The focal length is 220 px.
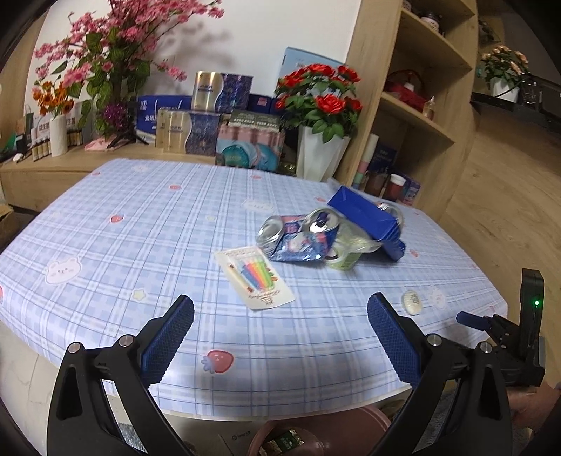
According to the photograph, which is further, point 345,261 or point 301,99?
point 301,99

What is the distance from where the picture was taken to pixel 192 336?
184 millimetres

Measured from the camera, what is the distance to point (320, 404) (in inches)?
6.28

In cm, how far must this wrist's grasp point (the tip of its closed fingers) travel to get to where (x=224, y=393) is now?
11.9

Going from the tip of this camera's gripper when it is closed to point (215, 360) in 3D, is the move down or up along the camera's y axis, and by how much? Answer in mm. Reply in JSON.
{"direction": "down", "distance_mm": 83}

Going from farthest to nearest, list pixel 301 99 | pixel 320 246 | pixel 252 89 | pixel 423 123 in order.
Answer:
pixel 252 89 > pixel 423 123 > pixel 301 99 > pixel 320 246

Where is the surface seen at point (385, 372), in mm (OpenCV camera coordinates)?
(124, 161, 190)

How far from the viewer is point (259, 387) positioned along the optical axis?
0.16m

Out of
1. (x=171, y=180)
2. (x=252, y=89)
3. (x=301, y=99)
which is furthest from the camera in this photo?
(x=252, y=89)

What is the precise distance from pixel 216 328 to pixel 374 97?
704 mm

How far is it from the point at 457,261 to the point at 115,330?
0.76 m

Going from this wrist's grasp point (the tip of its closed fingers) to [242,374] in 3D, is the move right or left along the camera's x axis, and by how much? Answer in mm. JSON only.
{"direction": "left", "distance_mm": 33}

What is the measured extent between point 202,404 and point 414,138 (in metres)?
1.18

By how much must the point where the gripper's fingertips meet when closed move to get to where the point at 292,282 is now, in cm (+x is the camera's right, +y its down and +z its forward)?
(1.9, 3.1, 15.2)

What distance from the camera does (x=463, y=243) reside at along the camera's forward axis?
65.3cm

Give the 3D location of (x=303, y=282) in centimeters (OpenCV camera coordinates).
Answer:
(3.3, 6.7, 28.5)

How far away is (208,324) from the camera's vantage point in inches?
7.90

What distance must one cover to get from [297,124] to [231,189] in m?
0.30

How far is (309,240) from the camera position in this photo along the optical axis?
29.3 centimetres

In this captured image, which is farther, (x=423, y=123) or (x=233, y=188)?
(x=423, y=123)

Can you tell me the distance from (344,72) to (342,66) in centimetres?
2.5

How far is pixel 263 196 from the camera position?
0.48 metres

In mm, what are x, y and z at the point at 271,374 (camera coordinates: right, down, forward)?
(-7, 133, 171)

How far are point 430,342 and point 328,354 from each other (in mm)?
166

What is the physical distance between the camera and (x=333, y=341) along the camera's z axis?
216mm

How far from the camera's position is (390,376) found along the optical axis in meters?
0.19

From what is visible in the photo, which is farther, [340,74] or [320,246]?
[340,74]
